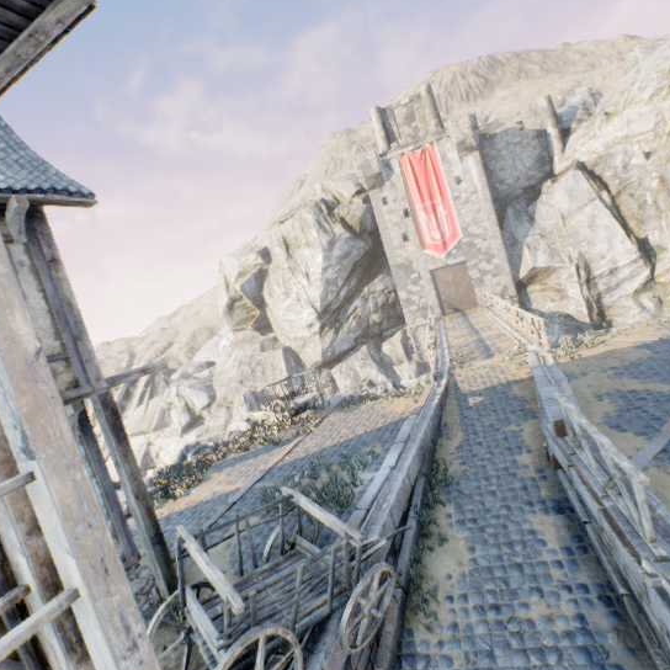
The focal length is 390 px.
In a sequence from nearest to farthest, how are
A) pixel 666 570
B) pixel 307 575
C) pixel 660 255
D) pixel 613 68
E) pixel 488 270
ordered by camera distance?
pixel 666 570 < pixel 307 575 < pixel 660 255 < pixel 488 270 < pixel 613 68

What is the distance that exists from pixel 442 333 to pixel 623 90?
77.0 ft

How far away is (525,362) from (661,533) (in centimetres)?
974

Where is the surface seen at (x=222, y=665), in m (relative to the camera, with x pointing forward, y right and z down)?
(4.02, -1.12, 3.29)

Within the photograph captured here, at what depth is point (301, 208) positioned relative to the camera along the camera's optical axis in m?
40.7

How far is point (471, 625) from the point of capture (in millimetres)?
6778

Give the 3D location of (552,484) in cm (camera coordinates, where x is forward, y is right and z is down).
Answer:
(891, 493, 337)

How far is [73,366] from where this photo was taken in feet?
19.9

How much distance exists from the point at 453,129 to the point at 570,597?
3133cm

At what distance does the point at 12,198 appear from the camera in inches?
217

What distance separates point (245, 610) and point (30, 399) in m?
4.20

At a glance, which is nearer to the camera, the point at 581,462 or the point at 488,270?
the point at 581,462

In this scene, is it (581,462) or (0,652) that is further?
(581,462)

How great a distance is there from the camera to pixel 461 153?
1197 inches

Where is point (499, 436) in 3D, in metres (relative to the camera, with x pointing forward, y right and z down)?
(11.11, 4.65, 2.85)

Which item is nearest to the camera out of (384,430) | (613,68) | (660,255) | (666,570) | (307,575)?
(666,570)

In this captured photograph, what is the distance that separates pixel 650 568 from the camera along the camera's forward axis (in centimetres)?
460

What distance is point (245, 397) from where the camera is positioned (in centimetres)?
3522

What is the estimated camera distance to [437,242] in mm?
31841

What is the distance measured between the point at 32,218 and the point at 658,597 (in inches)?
381

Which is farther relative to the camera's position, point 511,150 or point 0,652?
point 511,150

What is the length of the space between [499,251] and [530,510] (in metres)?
26.4

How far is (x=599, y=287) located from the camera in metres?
27.7
